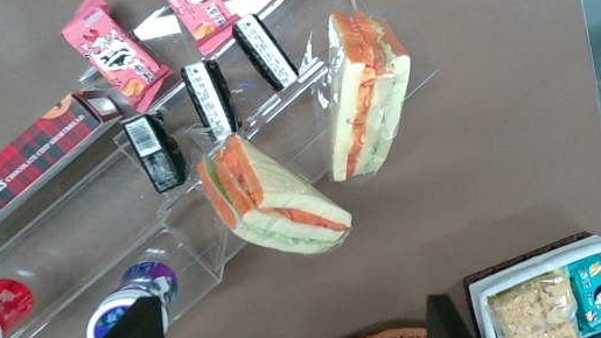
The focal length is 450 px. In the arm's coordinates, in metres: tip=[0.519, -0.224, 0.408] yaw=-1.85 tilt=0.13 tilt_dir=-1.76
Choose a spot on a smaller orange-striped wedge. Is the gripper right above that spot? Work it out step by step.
Smaller orange-striped wedge: pixel (274, 199)
Going straight down, the gripper lands at: (284, 190)
Offset right in the image ≈ -0.007 m
Offset up in the image ≈ -0.004 m
Image right, in the arm's axes = (cos(yaw), sin(yaw)) = (cos(-1.85), sin(-1.85)) = (-0.276, -0.961)
Image up, in the arm's axes = (-sin(yaw), cos(yaw)) = (0.961, -0.276)
Move = offset right * image right + offset up * image up = -0.007 * (-0.276, -0.961) + (-0.004) * (0.961, -0.276) = (-0.002, 0.008) m
Goal = tip + move = (0.519, -0.224) + (-0.002, 0.008) = (0.517, -0.216) m
Distance to move = sqrt((-0.002)^2 + 0.008^2) = 0.008 m
Lined up (within 0.02 m)? 0.008 < 0.02, so yes
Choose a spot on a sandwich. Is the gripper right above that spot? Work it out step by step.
Sandwich: pixel (360, 96)
Going straight down, the gripper lands at: (284, 190)
Offset right in the image ≈ 0.057 m
Offset up in the image ≈ 0.068 m
Image right, in the arm's axes = (cos(yaw), sin(yaw)) = (cos(-1.85), sin(-1.85)) = (-0.276, -0.961)
Image up, in the arm's axes = (-sin(yaw), cos(yaw)) = (0.961, -0.276)
Move = offset right * image right + offset up * image up = 0.057 * (-0.276, -0.961) + 0.068 * (0.961, -0.276) = (0.050, -0.074) m
Goal = tip + move = (0.519, -0.224) + (0.050, -0.074) = (0.569, -0.298) m
Distance to move = sqrt(0.050^2 + (-0.074)^2) = 0.089 m
Lined up (within 0.02 m)? 0.089 >= 0.02, so no
